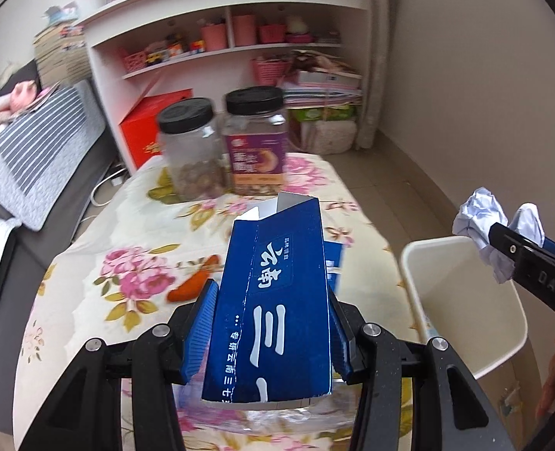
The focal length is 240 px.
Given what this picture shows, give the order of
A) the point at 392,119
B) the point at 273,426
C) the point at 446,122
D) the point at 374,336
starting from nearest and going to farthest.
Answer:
the point at 374,336 → the point at 273,426 → the point at 446,122 → the point at 392,119

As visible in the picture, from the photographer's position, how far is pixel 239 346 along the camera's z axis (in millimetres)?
87

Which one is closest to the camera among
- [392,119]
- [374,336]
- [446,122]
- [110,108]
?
[374,336]

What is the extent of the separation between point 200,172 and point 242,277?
0.953 feet

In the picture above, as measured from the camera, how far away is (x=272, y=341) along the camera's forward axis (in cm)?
8.7

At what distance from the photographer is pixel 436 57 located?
1.607 ft

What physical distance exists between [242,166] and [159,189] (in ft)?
0.618

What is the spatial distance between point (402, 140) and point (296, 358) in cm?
97.2

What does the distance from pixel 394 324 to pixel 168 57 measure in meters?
1.125

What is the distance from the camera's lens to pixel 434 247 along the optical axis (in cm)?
31.8

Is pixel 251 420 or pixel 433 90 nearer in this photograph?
pixel 251 420

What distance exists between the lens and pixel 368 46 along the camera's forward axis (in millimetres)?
642

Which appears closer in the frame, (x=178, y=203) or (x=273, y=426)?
(x=273, y=426)

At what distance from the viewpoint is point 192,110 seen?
304 mm

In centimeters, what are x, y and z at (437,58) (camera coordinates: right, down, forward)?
(52.0, -53.2, 49.0)

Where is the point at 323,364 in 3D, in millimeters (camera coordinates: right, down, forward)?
(17, 49, 74)

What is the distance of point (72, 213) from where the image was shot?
65.4cm

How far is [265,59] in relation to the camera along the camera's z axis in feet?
2.971

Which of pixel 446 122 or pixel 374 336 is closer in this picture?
pixel 374 336

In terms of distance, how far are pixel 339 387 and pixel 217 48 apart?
1.113m

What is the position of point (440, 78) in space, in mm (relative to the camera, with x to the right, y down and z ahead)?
(528, -466, 518)

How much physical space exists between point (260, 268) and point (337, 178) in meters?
0.365

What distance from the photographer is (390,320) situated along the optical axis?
24.7 cm
